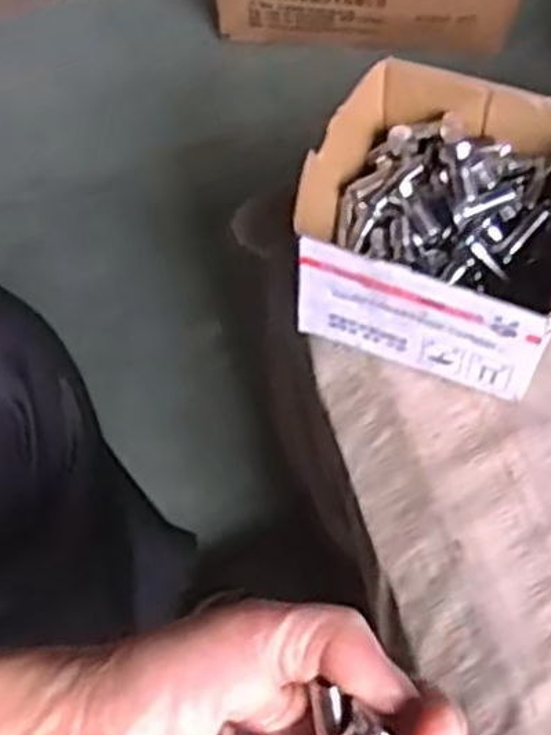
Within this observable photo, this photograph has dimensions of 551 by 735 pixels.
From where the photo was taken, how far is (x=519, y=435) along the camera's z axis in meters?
0.490

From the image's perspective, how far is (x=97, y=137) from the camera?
1.185 meters

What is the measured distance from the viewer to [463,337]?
1.536ft

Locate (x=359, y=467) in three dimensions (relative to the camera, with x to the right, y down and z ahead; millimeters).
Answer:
(44, 50, 502)

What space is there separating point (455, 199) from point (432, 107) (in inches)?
2.84

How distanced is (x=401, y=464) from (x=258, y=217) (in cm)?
23.1

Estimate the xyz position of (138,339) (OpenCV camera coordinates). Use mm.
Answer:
(-124, -28, 878)

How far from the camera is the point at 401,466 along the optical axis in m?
0.490

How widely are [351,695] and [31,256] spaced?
71.7cm

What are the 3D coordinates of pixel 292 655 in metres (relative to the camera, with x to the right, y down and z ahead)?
(0.005, 0.080, 0.284)

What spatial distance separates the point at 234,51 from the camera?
3.718ft

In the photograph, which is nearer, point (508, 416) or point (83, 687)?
point (83, 687)

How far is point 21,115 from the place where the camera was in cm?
119.8

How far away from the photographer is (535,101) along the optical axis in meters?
0.509

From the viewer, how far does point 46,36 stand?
1194mm

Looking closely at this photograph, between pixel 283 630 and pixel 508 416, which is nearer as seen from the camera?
pixel 283 630

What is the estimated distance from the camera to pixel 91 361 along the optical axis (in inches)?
34.28

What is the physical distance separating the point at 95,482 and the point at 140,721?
8.79 inches

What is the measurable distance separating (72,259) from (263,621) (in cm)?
68.0

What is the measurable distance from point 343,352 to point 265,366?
275 mm
